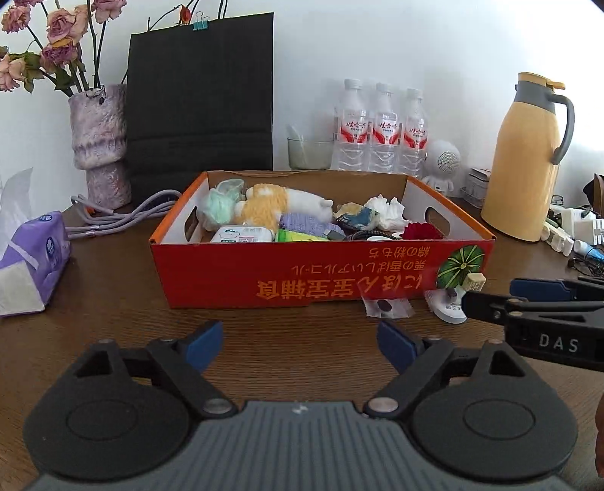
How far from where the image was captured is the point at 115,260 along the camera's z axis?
30.7 cm

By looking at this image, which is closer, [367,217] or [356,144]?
[367,217]

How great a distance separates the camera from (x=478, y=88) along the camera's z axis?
481mm

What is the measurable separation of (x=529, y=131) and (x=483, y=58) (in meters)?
0.256

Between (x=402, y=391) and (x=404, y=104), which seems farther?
(x=404, y=104)

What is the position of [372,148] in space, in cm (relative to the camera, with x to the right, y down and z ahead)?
(13.2, -18.1, 49.9)

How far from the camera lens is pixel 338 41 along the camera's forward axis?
0.437 meters

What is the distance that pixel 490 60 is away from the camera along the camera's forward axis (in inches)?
17.50

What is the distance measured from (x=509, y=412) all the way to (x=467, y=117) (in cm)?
66.0

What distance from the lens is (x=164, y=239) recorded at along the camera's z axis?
0.229 meters

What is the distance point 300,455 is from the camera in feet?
0.142

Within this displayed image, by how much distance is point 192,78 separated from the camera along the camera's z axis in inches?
14.33

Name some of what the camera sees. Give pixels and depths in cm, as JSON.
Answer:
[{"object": "cardboard box", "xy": [321, 272], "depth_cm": 23.7}]

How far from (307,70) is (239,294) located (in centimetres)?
44.0

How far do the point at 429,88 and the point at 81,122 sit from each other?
2.211 ft

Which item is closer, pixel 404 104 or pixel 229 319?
pixel 229 319

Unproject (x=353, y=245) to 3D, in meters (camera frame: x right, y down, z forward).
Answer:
(0.041, 0.000, 0.225)

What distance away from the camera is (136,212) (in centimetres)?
39.1
